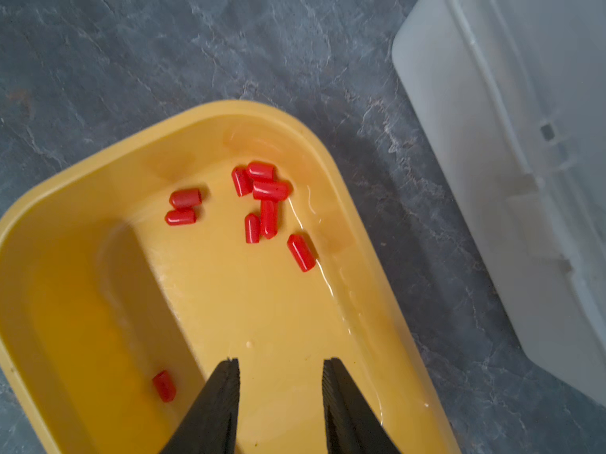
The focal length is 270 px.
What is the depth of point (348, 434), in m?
0.064
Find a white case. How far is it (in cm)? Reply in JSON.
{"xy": [563, 164], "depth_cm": 11.5}
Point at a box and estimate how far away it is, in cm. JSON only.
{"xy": [0, 262], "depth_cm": 11.0}
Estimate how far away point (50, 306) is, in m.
0.130
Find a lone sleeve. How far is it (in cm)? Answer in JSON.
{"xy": [164, 386], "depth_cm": 17.3}
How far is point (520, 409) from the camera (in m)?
0.204
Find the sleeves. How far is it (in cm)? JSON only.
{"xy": [264, 193], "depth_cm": 17.1}
